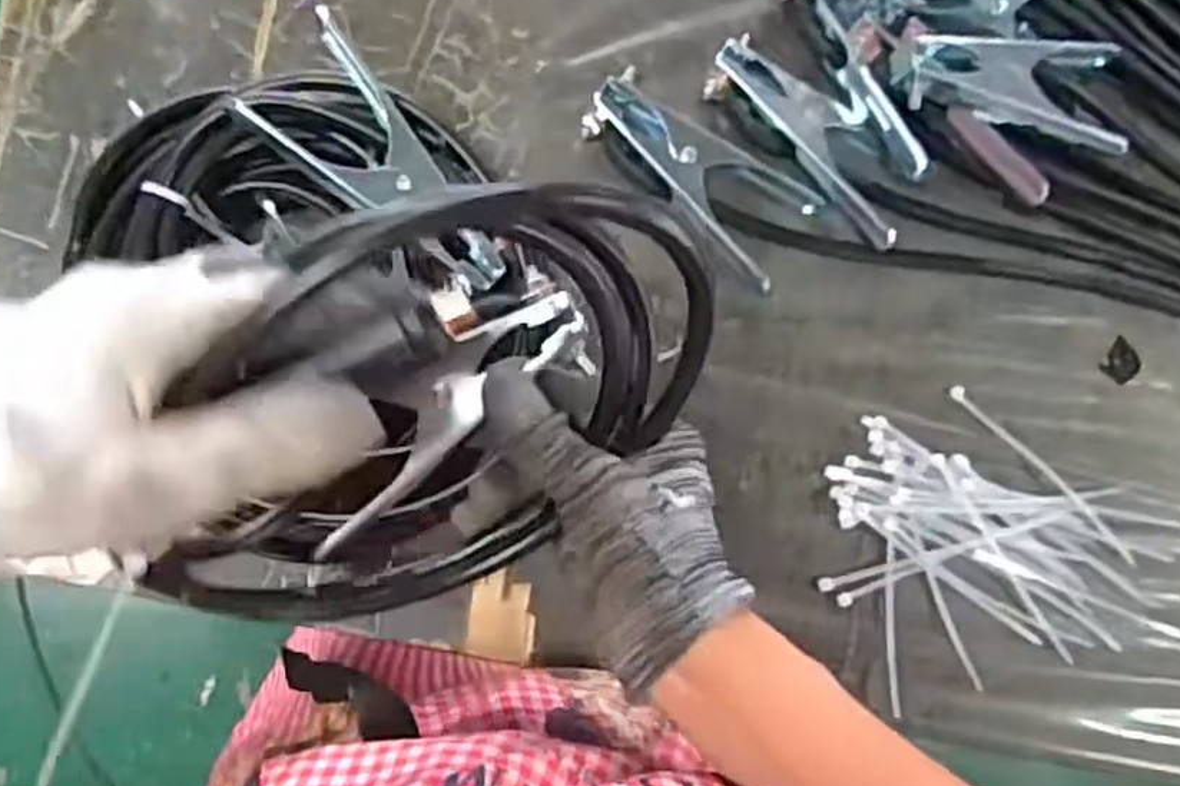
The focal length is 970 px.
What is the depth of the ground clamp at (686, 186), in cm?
52.2
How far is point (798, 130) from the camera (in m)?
0.521
